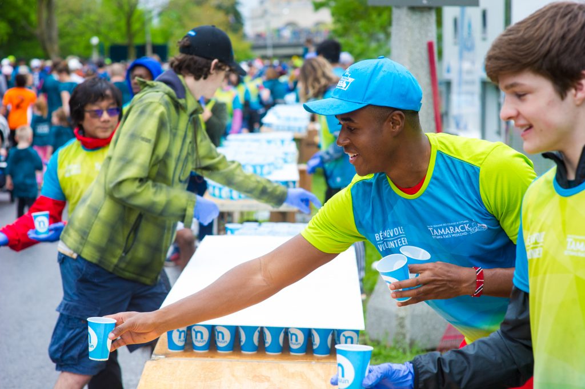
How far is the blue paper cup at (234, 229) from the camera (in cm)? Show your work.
Opposite edges: (224, 227), (241, 227)
Real size ≈ 12.0 cm
Size in the image = 241 − 224 = 17 px
Focal length ≈ 700 px
Depth = focal length × real size ÷ size in the image = 700 × 12.0 ÷ 17 = 494.1 cm
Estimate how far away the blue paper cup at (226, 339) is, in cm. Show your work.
Opposite edges: (225, 325), (225, 352)
Real size ≈ 12.2 cm
Size in the image = 352 − 325 = 27 px
Depth = focal length × real size ÷ size in the image = 700 × 12.2 ÷ 27 = 316.3 cm
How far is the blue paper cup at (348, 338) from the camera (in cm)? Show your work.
Opposite edges: (334, 337), (359, 337)
Real size ≈ 11.0 cm
Size in the image = 359 − 334 = 25 px
Depth = focal length × real size ÷ size in the image = 700 × 11.0 ÷ 25 = 308.0 cm
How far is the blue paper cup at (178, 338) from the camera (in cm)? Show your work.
Opposite edges: (177, 329), (177, 351)
Real size ≈ 10.5 cm
Size in the image = 351 − 329 = 22 px
Depth = focal length × real size ÷ size in the image = 700 × 10.5 ÷ 22 = 334.1 cm
